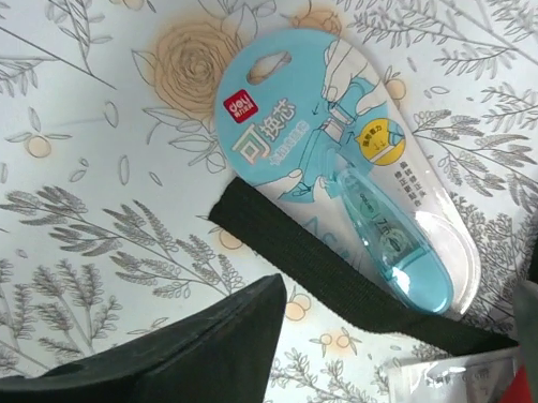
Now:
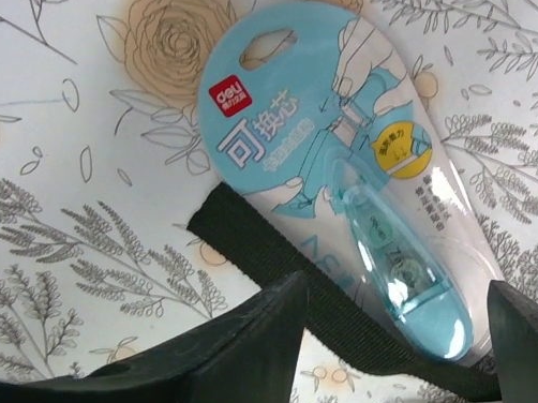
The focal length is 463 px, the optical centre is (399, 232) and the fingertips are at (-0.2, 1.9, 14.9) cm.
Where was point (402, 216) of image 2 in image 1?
[386, 194]
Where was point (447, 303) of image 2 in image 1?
[429, 263]
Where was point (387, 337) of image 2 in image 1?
[381, 296]
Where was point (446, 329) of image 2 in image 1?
[430, 285]
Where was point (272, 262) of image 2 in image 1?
[281, 240]
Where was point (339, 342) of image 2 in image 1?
[341, 303]
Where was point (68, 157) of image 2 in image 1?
[109, 164]
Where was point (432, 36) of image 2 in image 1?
[397, 50]
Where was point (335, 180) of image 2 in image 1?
[329, 168]
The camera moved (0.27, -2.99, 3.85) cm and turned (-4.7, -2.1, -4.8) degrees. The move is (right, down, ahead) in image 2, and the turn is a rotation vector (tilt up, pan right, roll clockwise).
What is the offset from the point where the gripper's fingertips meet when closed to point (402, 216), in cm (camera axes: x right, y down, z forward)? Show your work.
Match in image 1: (386, 194)
Lens distortion: small
Without the rotation = (386, 194) rotated by (4.7, 2.1, 4.8) degrees = (408, 155)
Parallax in y = 155 − 216 = -61 px
Pixels from centre = 155 − 232 = -77 px
Depth = (focal length × move down − pixels from centre × move ahead) ÷ parallax = (463 × (-2.99) − (-77) × 3.85) ÷ (-61) = (-1384.37 − (-296.45)) ÷ (-61) = -1087.92 ÷ (-61) = 17.8 cm
Right of the camera = (x − centre x) × depth ÷ focal length = (402 − 399) × 17.8 ÷ 463 = 0.1 cm
Down from the camera = (y − centre y) × depth ÷ focal length = (216 − 232) × 17.8 ÷ 463 = -0.6 cm
Offset = (right, down, depth) − fingertips = (0.1, -0.6, 17.8) − (-0.2, 1.9, 14.9) = (0.3, -2.5, 2.9) cm
Between the fingers? no
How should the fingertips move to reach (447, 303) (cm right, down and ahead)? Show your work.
Match in image 1: (429, 263)
Lens distortion: small
Without the rotation = (429, 263) rotated by (4.7, 2.1, 4.8) degrees = (445, 228)
Parallax in y = 228 − 303 = -75 px
Pixels from centre = 228 − 232 = -4 px
Depth = (focal length × move down − pixels from centre × move ahead) ÷ parallax = (463 × (-2.99) − (-4) × 3.85) ÷ (-75) = (-1384.37 − (-15.4)) ÷ (-75) = -1368.97 ÷ (-75) = 18.3 cm
Right of the camera = (x − centre x) × depth ÷ focal length = (447 − 399) × 18.3 ÷ 463 = 1.9 cm
Down from the camera = (y − centre y) × depth ÷ focal length = (303 − 232) × 18.3 ÷ 463 = 2.8 cm
Offset = (right, down, depth) − fingertips = (1.9, 2.8, 18.3) − (-0.2, 1.9, 14.9) = (2.1, 0.9, 3.4) cm
Between the fingers? no
